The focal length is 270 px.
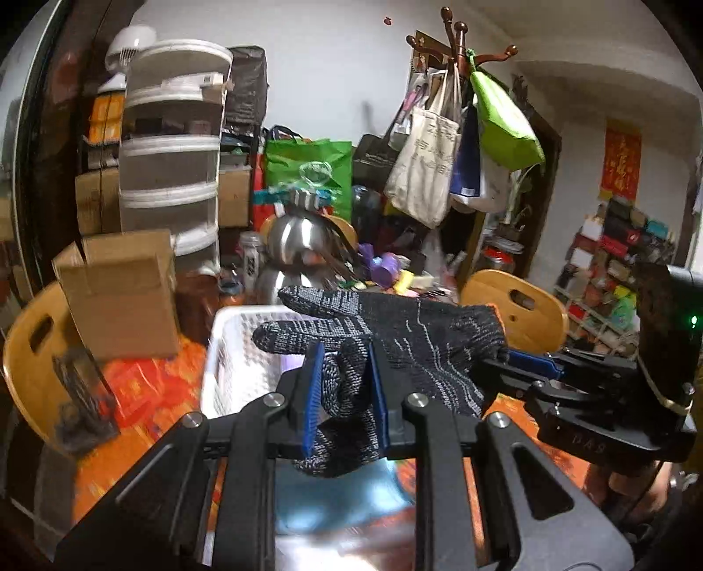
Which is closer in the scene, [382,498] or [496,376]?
[496,376]

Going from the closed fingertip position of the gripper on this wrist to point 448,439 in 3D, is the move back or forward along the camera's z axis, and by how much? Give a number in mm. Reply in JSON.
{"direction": "back", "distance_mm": 71}

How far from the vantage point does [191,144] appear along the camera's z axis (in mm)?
399

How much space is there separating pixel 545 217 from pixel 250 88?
3.198 metres

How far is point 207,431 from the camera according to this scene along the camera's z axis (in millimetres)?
62

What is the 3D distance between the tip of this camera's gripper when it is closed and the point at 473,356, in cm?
8.4

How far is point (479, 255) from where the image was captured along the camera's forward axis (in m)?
2.168

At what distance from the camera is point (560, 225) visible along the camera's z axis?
7.518ft

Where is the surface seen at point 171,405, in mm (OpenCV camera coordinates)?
(-265, 196, 318)

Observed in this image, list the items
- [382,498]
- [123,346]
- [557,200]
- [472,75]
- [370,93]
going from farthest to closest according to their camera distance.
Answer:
1. [557,200]
2. [370,93]
3. [472,75]
4. [123,346]
5. [382,498]

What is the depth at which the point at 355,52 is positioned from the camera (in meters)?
1.115

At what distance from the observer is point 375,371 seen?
9.9 centimetres

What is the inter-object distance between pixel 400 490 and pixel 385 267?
54.3 centimetres

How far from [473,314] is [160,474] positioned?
0.608 ft

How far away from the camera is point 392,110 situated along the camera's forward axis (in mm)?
1341

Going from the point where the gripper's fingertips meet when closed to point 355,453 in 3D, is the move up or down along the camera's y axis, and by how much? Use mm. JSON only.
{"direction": "down", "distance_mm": 39}

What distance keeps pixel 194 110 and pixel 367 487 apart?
2.207 feet

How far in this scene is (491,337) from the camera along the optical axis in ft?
0.513

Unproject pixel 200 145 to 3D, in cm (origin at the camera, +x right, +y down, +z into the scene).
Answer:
(-27.4, -25.3, 41.9)

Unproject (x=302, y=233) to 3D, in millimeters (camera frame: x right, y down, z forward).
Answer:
(-71, -75, 454)

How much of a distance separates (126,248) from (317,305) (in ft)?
1.462

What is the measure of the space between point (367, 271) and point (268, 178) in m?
0.622

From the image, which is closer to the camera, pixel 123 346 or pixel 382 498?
pixel 382 498

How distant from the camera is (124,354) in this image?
1.180 feet

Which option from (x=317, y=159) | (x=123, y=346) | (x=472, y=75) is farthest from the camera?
(x=317, y=159)

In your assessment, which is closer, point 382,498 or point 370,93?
point 382,498

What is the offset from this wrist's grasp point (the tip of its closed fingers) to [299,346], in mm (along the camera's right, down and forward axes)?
(-22, 1, 4)
